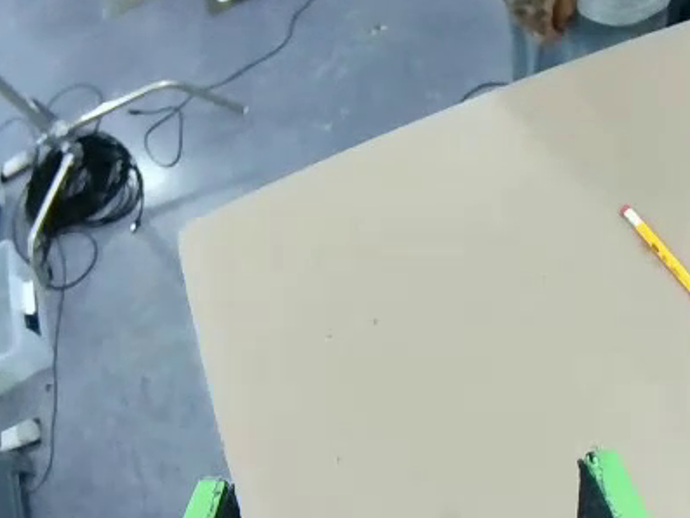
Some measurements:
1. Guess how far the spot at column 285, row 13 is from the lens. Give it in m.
approx. 1.92 m
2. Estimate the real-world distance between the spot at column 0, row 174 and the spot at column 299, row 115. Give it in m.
approx. 1.11 m
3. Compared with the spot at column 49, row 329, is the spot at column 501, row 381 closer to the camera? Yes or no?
yes
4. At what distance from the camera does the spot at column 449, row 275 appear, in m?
approx. 0.42 m
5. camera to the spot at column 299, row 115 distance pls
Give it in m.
approx. 1.71 m
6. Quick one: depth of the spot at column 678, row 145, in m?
approx. 0.41 m
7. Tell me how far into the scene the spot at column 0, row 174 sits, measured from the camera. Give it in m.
approx. 1.97 m
